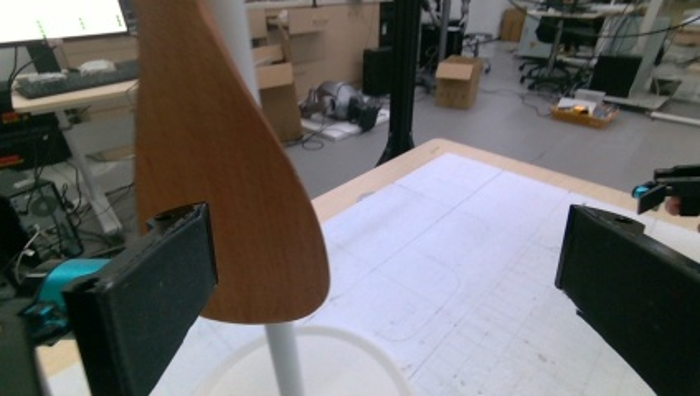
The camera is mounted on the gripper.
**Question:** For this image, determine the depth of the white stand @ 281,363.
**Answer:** 24.0 centimeters

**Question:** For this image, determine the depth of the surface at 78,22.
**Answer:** 138.7 centimeters

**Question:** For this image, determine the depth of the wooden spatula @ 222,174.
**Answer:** 13.6 centimeters

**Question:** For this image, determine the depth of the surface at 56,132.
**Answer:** 219.9 centimeters

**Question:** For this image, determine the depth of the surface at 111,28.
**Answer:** 146.7 centimeters

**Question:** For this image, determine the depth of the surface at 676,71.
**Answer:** 325.9 centimeters

